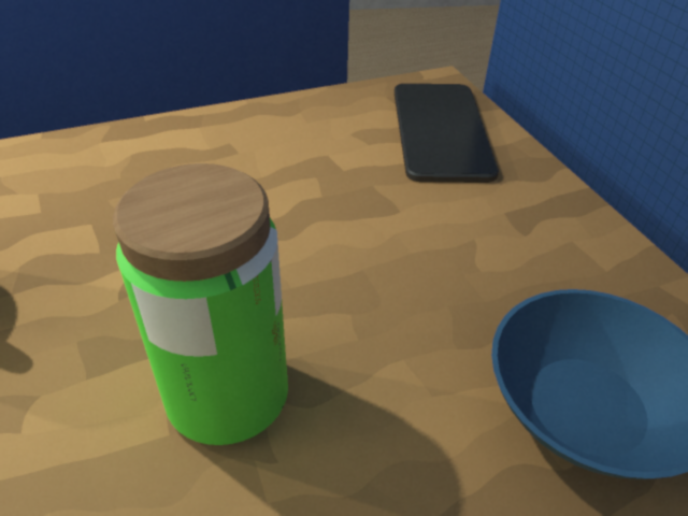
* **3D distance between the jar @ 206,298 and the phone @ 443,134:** 34.3 cm
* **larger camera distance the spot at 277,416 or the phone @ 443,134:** the phone @ 443,134
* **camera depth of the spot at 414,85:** 58.8 cm
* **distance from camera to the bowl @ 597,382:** 34.2 cm
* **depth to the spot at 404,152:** 50.4 cm
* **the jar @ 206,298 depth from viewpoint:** 23.4 cm
